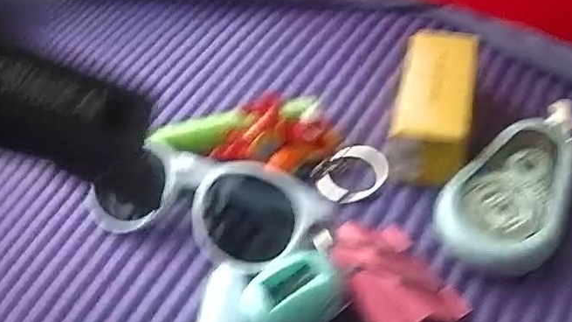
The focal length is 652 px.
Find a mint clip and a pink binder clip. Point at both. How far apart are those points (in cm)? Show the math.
Mint clip: pixel (294, 298), depth ≈ 23.6 cm
Pink binder clip: pixel (398, 303), depth ≈ 23.0 cm
Offset across the image ≈ 3.7 cm
Depth offset = 23.6 − 23.0 = 0.6 cm
Distance = √(offset across the image² + depth offset²) = √(3.7² + 0.6²) = 3.7 cm
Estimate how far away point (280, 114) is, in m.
0.291
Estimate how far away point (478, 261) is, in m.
0.247
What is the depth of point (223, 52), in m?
0.361
